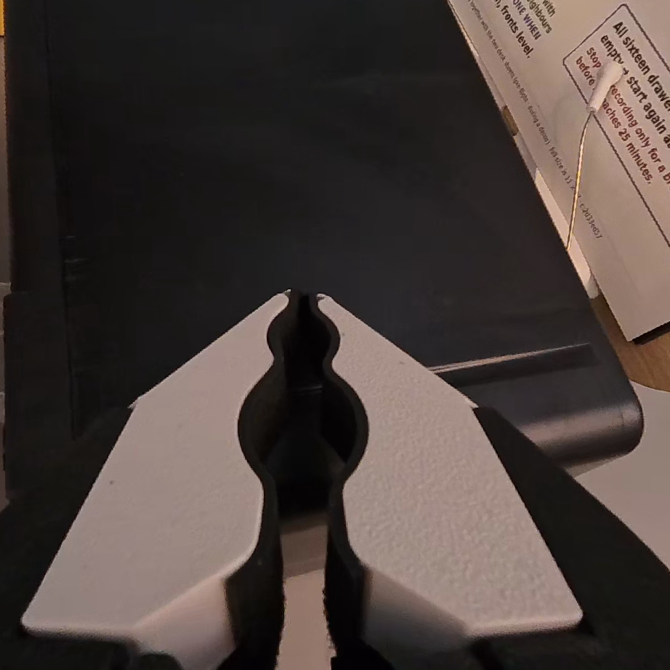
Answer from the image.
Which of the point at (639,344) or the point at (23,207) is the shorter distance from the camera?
point at (23,207)

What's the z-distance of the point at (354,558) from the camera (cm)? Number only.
7.1

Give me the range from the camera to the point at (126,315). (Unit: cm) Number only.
14.7

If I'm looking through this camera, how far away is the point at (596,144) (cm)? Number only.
28.1

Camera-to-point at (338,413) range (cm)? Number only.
10.3

